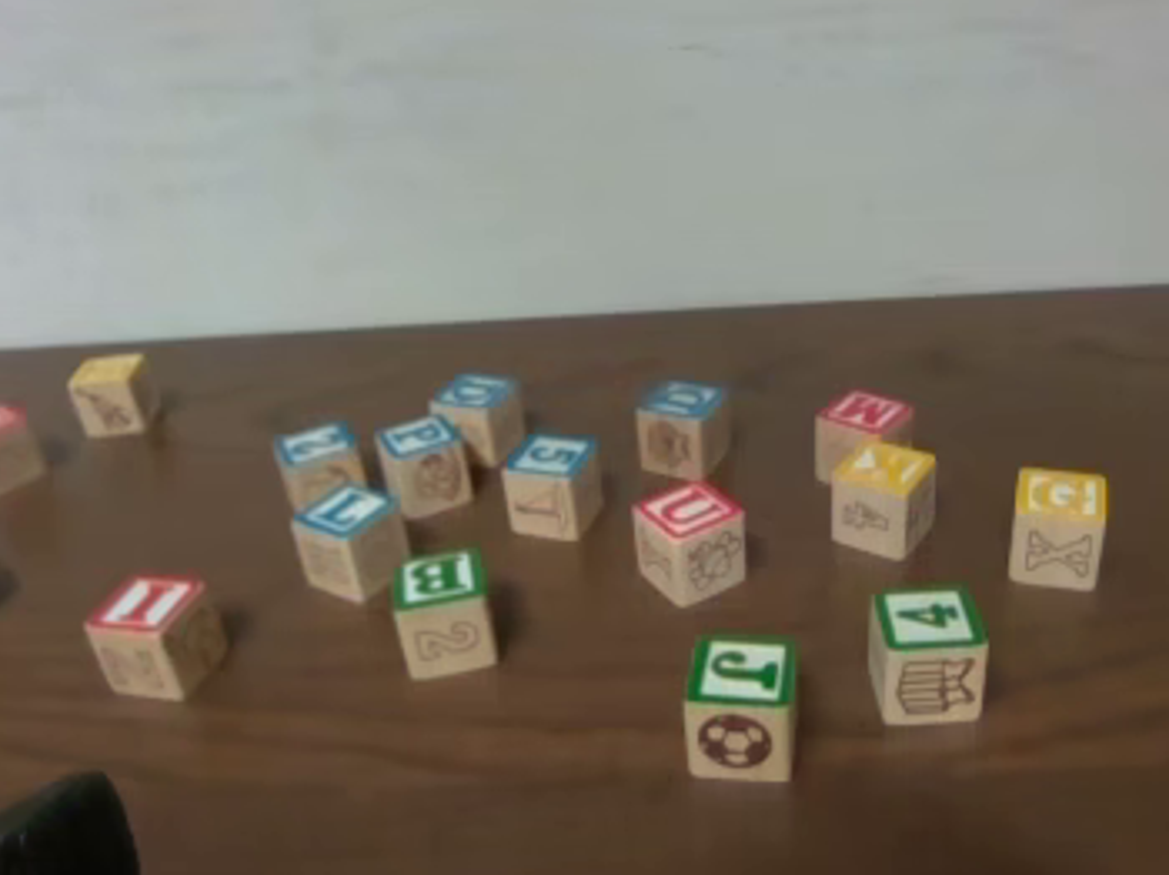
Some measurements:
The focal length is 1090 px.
19mm wide hole, the red-faced cube at x=693, y=562 pass or not -> no
Please, the length of the yellow-faced cube at x=1057, y=542? (in mm) -> 42
I'd like to know the width of the yellow-faced cube at x=1057, y=542. (in mm) -> 29
